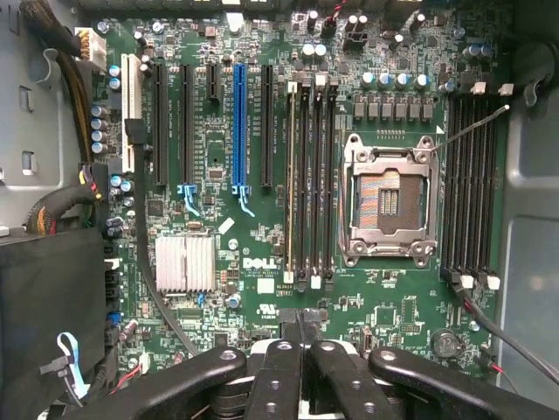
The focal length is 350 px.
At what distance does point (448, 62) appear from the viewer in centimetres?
25.9

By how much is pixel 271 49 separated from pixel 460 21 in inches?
5.72

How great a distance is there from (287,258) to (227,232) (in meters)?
0.051

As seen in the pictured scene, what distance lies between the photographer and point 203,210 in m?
0.268

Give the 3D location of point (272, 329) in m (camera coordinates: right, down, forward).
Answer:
(-0.005, 0.092, 0.273)

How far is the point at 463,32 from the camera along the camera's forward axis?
25.5 cm

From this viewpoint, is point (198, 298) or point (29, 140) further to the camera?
point (198, 298)

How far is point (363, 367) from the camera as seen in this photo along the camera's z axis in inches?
3.97

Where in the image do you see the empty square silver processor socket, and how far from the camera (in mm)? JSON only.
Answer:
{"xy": [388, 202], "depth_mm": 264}

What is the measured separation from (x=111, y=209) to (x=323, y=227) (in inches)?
6.54

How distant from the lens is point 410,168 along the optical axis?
0.851 ft

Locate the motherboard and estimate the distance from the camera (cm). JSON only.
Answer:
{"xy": [262, 262], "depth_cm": 27.0}

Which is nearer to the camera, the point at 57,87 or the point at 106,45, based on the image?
the point at 57,87

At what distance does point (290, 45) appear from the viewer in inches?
10.20

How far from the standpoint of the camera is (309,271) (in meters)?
0.265

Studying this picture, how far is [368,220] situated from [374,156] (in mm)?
50

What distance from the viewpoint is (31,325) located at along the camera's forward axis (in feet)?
0.572

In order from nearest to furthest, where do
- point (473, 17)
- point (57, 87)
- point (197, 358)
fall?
1. point (197, 358)
2. point (57, 87)
3. point (473, 17)

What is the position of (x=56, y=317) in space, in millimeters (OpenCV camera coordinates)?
(-126, 58, 193)
